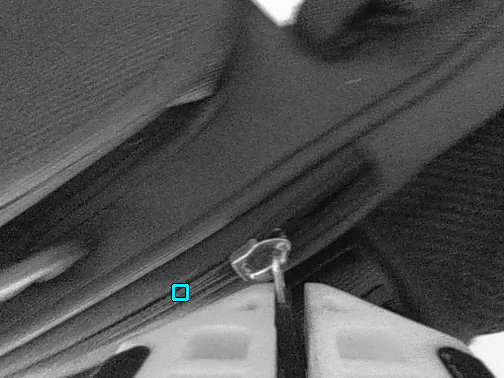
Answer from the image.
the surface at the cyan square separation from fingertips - 2.9cm.
